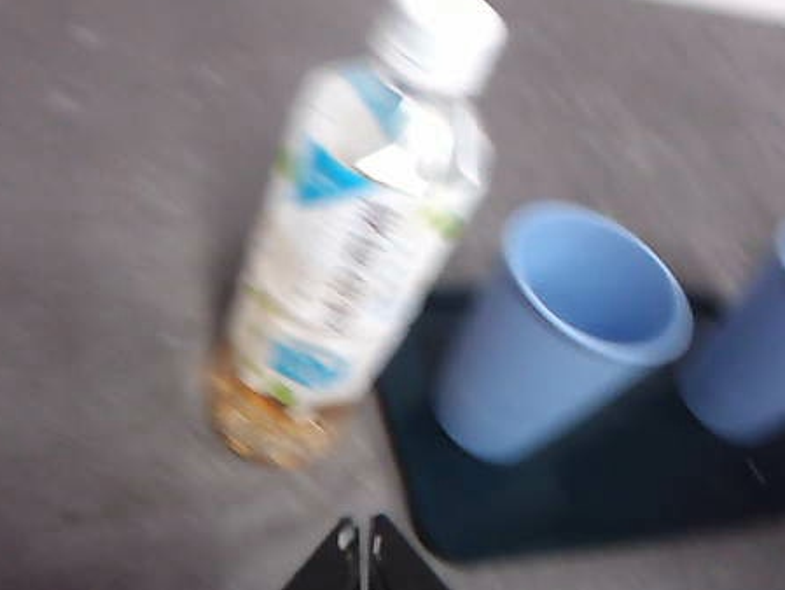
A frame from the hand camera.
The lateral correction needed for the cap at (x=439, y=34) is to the right.
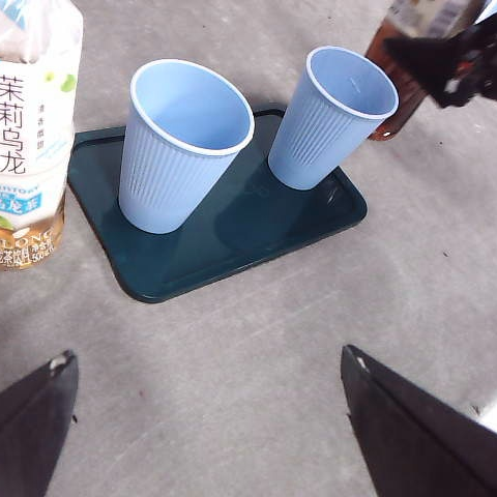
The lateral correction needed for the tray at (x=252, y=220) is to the right.
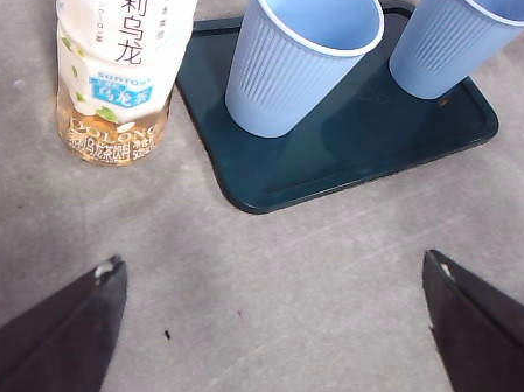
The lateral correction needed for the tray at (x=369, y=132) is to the right.
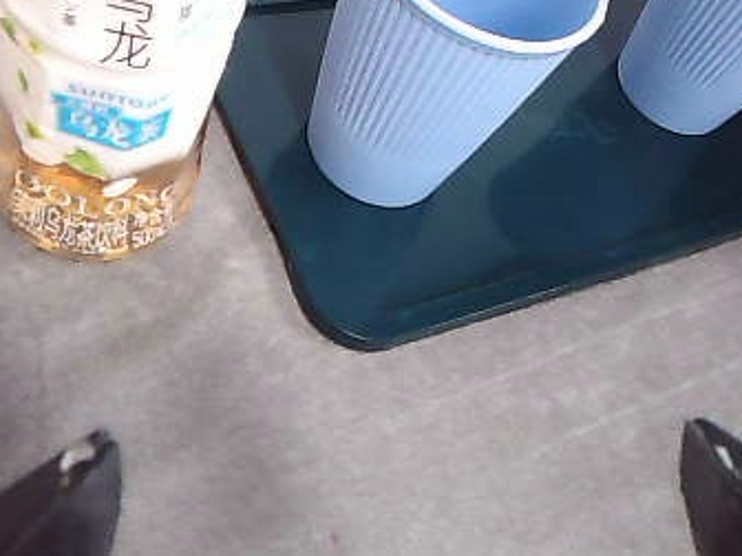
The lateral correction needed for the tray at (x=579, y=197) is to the right.
